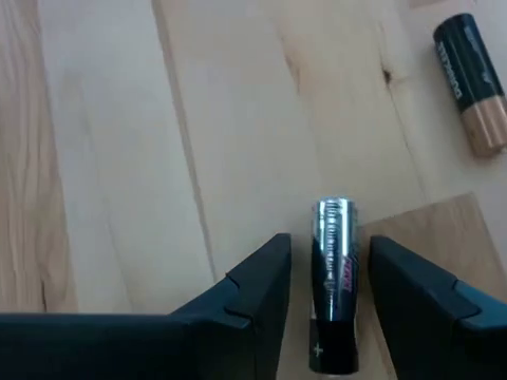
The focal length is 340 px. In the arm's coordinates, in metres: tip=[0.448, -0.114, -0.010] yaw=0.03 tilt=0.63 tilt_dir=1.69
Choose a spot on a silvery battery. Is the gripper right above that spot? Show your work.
Silvery battery: pixel (336, 268)
Going straight down, the gripper lands at: (332, 253)
Gap right in the image ≈ 0.001 m
Gap up in the image ≈ -0.007 m
Image right, in the arm's axes = (cos(yaw), sin(yaw)) = (cos(0.03), sin(0.03)) = (1.000, 0.030)
Image up, in the arm's axes = (-sin(yaw), cos(yaw)) = (-0.030, 1.000)
Move = gap right · image right + gap up · image up = 0.001 · (1.000, 0.030) + (-0.007) · (-0.030, 1.000) = (0.001, -0.007) m
Goal = tip + move = (0.448, -0.114) + (0.001, -0.007) = (0.449, -0.121) m
Length of the move = √(0.001² + (-0.007)²) = 0.007 m
Lined up (within 0.02 m)? 0.007 < 0.02, so yes
